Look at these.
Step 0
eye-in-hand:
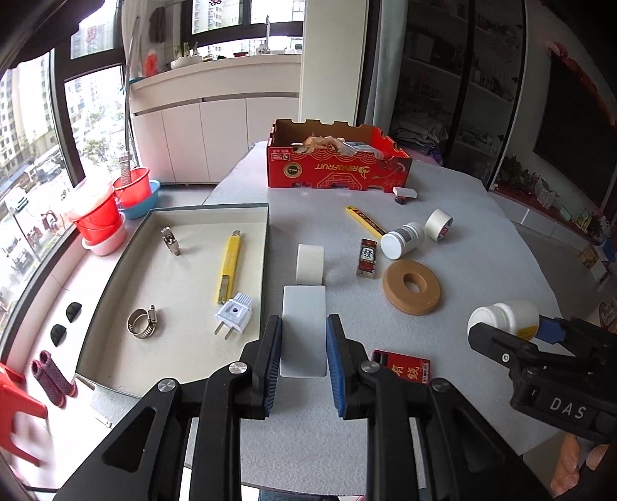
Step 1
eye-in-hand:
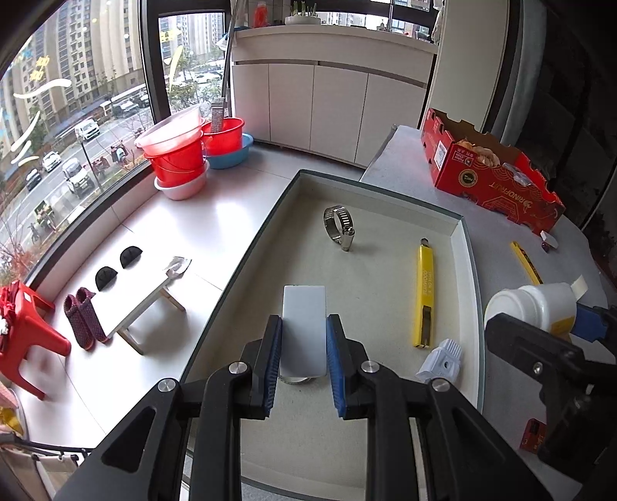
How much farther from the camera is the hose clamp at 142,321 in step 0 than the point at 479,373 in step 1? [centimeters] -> 10 centimeters
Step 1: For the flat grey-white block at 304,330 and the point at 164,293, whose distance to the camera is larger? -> The point at 164,293
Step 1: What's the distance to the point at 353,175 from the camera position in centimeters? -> Approx. 129 centimeters
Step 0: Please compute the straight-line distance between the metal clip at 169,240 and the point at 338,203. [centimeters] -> Approx. 30 centimeters
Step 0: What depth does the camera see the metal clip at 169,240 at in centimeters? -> Approx. 29 centimeters
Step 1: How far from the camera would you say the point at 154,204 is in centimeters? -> Approx. 112 centimeters
